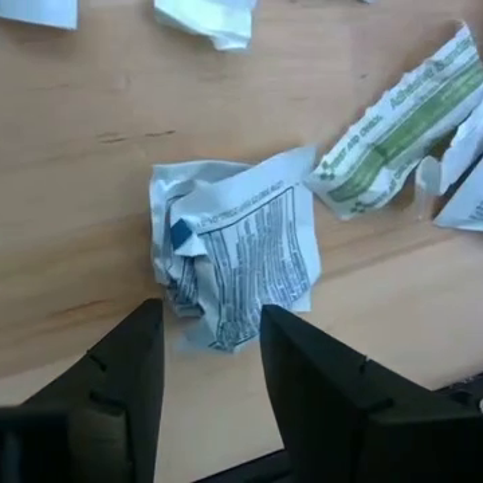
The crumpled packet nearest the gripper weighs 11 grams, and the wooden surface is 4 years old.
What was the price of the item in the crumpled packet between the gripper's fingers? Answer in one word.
Unknown
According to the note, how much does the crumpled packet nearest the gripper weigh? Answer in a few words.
11 grams
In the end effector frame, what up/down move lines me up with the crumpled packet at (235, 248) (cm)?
1.9 centimeters up.
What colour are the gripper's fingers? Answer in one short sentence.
The gripper's fingers are black.
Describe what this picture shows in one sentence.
A black gripper is poised over a crumpled, printed white packet on a wooden surface, with other torn wrappers lying nearby.
